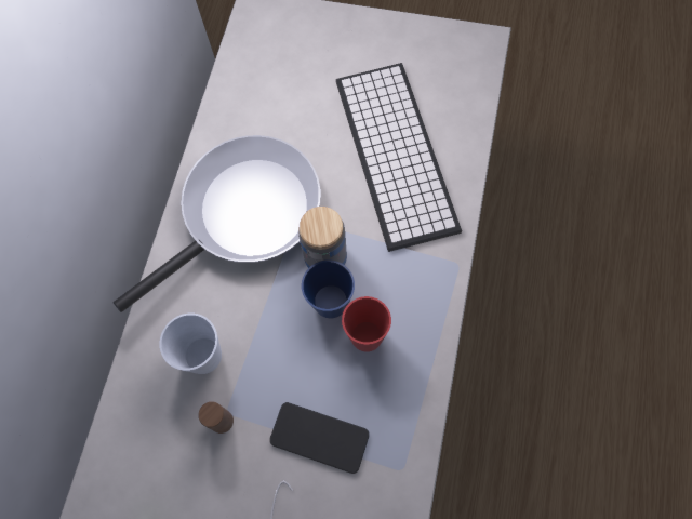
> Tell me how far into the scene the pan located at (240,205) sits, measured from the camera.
119.4 cm
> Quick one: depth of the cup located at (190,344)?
110.8 cm
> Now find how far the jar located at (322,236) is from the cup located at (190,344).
29.2 cm
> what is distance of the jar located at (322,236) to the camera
102.8 cm
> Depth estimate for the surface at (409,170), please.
119.4 cm
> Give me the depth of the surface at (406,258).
115.3 cm
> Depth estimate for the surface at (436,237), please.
115.2 cm
